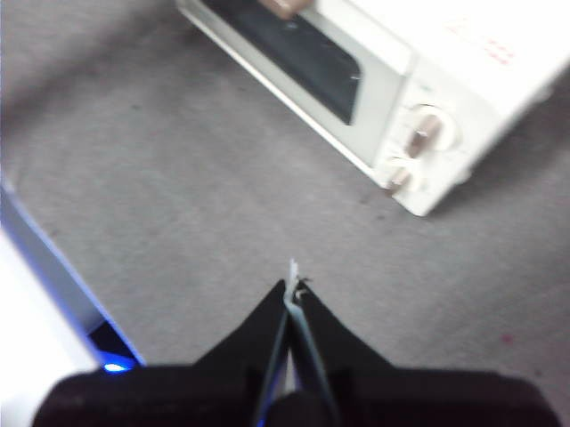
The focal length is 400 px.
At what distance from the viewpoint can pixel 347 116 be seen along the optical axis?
34.6 cm

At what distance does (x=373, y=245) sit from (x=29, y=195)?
0.356 meters

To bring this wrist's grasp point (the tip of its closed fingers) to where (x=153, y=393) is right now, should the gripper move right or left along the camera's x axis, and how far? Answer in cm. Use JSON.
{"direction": "left", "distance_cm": 1.8}

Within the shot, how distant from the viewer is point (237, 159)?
1.407ft

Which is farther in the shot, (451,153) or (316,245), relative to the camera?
(316,245)

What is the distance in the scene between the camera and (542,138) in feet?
1.429

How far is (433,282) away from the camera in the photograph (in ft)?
1.261

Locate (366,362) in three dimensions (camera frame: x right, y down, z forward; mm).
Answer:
(15, 30, 81)

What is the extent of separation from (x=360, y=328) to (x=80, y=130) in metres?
0.361

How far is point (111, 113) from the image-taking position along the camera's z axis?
44.9cm

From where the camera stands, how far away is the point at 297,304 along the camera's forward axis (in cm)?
10.9

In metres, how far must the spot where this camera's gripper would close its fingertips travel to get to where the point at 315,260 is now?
0.260

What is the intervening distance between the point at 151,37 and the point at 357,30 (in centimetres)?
32.2

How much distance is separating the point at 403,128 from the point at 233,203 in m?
0.192

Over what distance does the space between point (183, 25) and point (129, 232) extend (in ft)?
0.867

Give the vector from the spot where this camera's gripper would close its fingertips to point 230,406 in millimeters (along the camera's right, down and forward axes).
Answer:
(-8, 0, -80)

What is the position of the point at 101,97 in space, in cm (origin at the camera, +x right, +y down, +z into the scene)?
(-21.5, -13.0, 45.6)

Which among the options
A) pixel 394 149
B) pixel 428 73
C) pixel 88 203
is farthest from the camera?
pixel 88 203

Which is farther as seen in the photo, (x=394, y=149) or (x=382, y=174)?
(x=382, y=174)

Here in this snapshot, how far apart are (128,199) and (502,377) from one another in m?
0.410

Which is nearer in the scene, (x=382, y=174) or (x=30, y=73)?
(x=382, y=174)

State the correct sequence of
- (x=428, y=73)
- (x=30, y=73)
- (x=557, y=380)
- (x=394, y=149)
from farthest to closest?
1. (x=30, y=73)
2. (x=557, y=380)
3. (x=394, y=149)
4. (x=428, y=73)

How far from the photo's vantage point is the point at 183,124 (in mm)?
444

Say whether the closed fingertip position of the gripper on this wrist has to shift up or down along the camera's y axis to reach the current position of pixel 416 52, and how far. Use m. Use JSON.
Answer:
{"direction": "up", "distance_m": 0.119}

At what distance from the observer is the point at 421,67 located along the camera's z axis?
0.239 metres

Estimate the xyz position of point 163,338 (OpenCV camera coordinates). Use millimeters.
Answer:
(-118, 116, 370)

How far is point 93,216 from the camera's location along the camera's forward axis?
408mm
